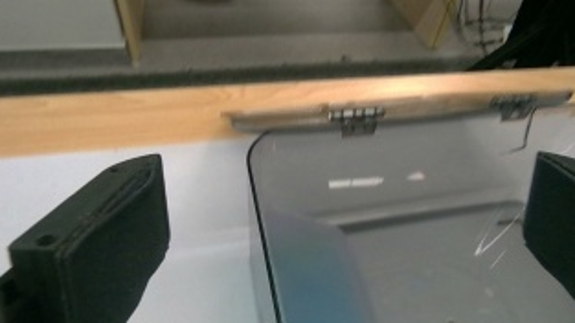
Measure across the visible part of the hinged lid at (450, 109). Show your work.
True size ≈ 23.5 cm
Edge pixels: (235, 129), (568, 99)
Size in pixels = √((568 − 235)² + (129 − 99)²) = 334 px
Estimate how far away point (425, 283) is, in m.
0.26
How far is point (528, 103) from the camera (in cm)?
24.2
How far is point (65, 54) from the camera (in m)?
1.39
